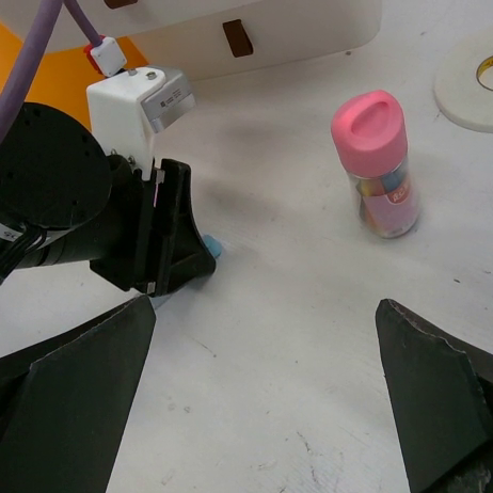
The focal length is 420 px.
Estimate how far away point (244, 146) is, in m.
0.43
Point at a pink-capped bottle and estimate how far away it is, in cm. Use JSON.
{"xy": [368, 127], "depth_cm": 23.3}
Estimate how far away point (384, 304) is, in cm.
14.5
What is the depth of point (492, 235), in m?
0.31
